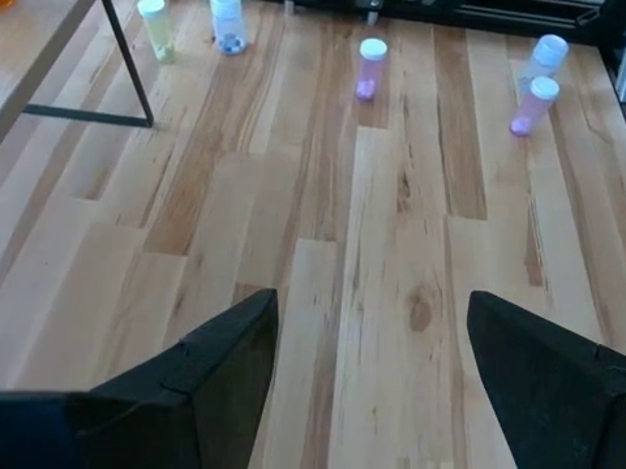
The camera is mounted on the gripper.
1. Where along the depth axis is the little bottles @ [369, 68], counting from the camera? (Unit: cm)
43.3 centimeters
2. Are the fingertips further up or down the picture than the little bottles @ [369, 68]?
down
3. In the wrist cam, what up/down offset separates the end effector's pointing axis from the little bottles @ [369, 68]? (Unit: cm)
7.2 centimeters up
